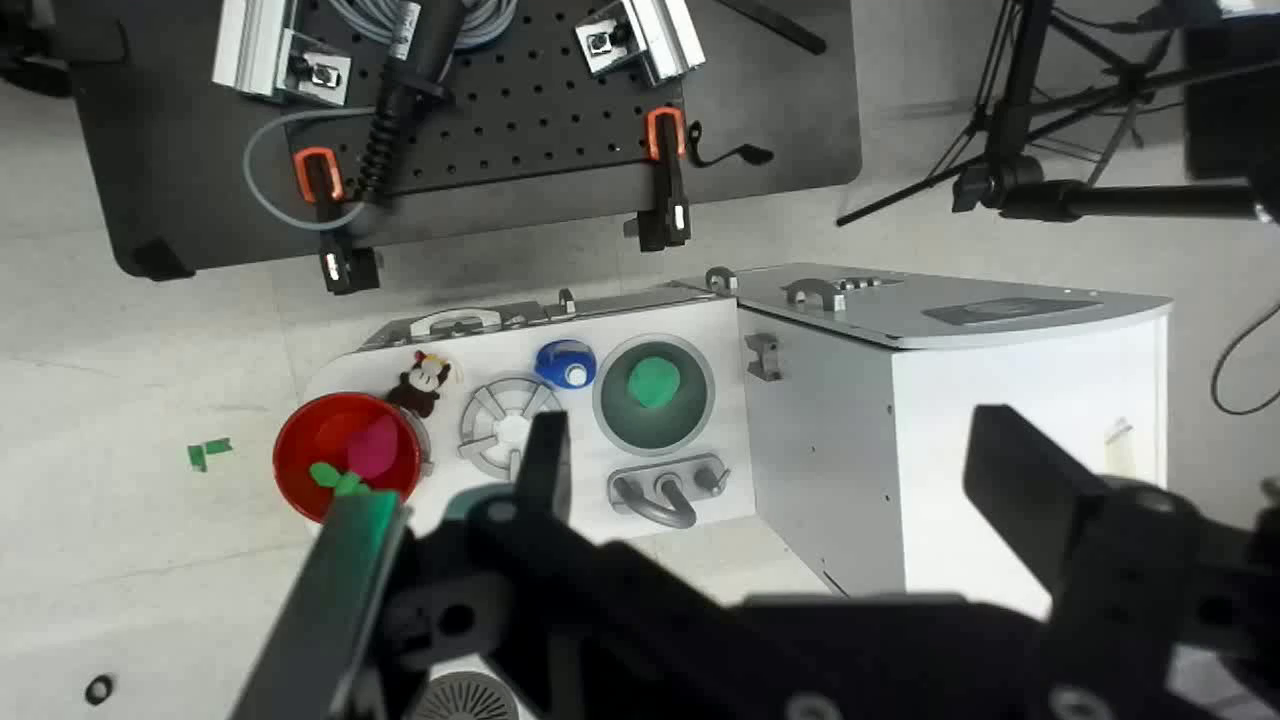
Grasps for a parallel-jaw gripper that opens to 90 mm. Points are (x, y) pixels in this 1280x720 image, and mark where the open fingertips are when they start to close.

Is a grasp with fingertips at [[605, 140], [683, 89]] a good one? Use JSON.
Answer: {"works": false, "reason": "slips"}

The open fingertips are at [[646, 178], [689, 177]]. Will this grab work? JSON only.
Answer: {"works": true}

